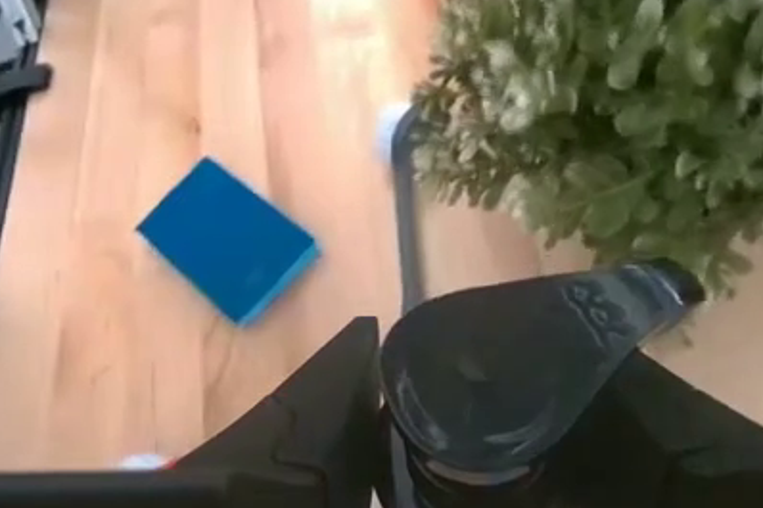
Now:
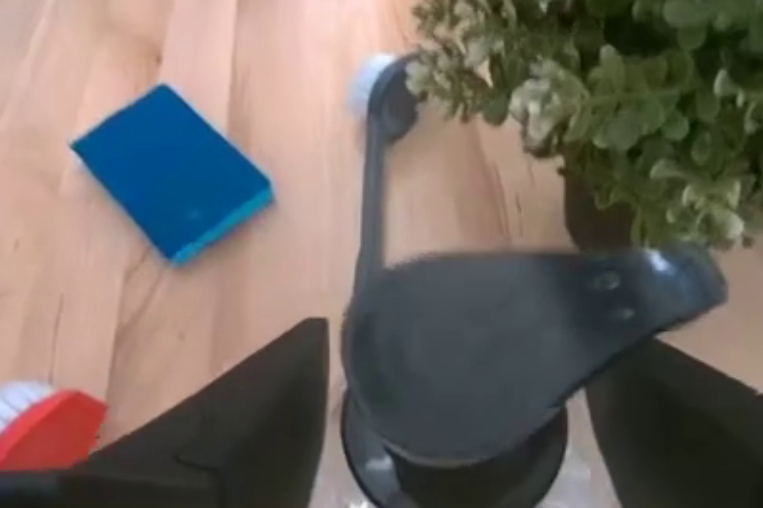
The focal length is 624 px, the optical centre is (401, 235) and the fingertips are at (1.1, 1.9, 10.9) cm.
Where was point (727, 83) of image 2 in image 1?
[688, 162]
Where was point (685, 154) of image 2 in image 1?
[661, 226]
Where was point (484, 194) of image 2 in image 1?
[512, 231]
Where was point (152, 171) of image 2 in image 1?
[209, 243]
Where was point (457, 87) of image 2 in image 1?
[458, 176]
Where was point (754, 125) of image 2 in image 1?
[716, 199]
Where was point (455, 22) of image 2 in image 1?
[449, 107]
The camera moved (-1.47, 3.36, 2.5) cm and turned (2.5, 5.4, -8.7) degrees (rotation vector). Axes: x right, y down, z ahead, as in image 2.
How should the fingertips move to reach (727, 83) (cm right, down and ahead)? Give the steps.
Same point in image 1: (688, 162)
Lens distortion: small
With the camera's turn undone = (688, 162) rotated by (-2.5, -5.4, 8.7) degrees = (624, 230)
Shift in y = 230 - 83 = 147 px
Pixels from centre = 230 - 235 = -5 px
Depth = (focal length · move down - pixels from centre · move ahead) / shift = (624 · 3.36 - (-5) · 2.5) / 147 = (2096.64 - (-12.5)) / 147 = 2109.14 / 147 = 14.3 cm
Right of the camera = (x - centre x) · depth / focal length = (727 - 401) · 14.3 / 624 = 7.5 cm
Down from the camera = (y - centre y) · depth / focal length = (83 - 235) · 14.3 / 624 = -3.5 cm
Offset = (right, down, depth) - fingertips = (7.5, -3.5, 14.3) - (1.1, 1.9, 10.9) = (6.4, -5.4, 3.4) cm
Would closing now pinch that exact spot? no
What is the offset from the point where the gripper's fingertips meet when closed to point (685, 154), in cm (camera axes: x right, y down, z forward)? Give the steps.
Same point in image 1: (661, 226)
Lens distortion: small
With the camera's turn undone = (661, 226) rotated by (-2.5, -5.4, 8.7) degrees = (591, 287)
Shift in y = 287 - 154 = 133 px
Pixels from centre = 287 - 235 = 52 px
Depth = (focal length · move down - pixels from centre · move ahead) / shift = (624 · 3.36 - 52 · 2.5) / 133 = (2096.64 - 130) / 133 = 1966.64 / 133 = 14.8 cm
Right of the camera = (x - centre x) · depth / focal length = (685 - 401) · 14.8 / 624 = 6.7 cm
Down from the camera = (y - centre y) · depth / focal length = (154 - 235) · 14.8 / 624 = -1.9 cm
Offset = (right, down, depth) - fingertips = (6.7, -1.9, 14.8) - (1.1, 1.9, 10.9) = (5.6, -3.8, 3.9) cm
Would closing now pinch that exact spot? no
